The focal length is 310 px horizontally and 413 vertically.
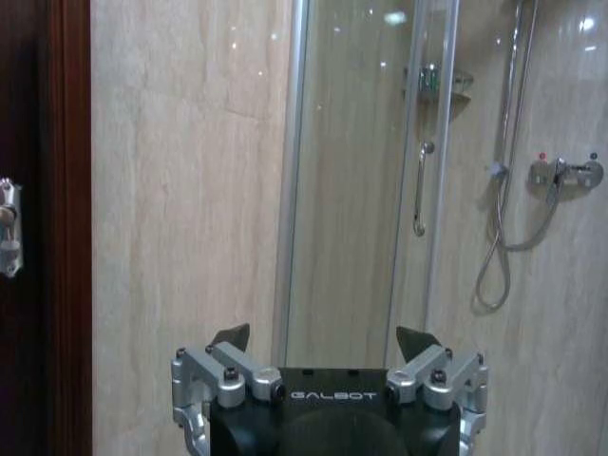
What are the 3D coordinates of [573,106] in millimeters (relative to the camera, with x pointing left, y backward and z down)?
(-935, -1098, -321)

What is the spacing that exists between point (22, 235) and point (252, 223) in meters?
0.490

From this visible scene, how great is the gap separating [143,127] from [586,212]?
1.377m

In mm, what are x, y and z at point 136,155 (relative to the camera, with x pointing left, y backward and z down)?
(374, -666, -118)

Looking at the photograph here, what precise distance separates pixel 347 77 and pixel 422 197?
315 millimetres

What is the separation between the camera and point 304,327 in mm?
901

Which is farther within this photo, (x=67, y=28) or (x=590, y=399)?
(x=590, y=399)

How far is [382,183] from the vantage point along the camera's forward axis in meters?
0.733

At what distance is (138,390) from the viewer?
714mm

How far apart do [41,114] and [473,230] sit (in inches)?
55.15

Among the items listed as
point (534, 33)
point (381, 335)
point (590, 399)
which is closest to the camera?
point (381, 335)

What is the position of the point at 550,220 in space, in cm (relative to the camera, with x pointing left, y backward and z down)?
(-88.0, -112.7, -1.9)

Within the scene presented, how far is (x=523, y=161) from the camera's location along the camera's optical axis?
118.9cm

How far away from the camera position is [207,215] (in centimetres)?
78.5

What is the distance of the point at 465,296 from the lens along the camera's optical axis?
130.4 centimetres

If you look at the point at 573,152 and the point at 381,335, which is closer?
the point at 381,335

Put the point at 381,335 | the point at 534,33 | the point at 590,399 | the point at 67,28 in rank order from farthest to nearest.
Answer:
1. the point at 534,33
2. the point at 590,399
3. the point at 381,335
4. the point at 67,28

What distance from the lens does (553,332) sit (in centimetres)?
110.7

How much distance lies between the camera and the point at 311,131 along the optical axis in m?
0.895

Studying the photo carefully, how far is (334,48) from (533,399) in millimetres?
1167

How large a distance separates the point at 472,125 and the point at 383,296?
0.902 metres

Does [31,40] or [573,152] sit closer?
[31,40]

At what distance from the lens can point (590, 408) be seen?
40.69 inches
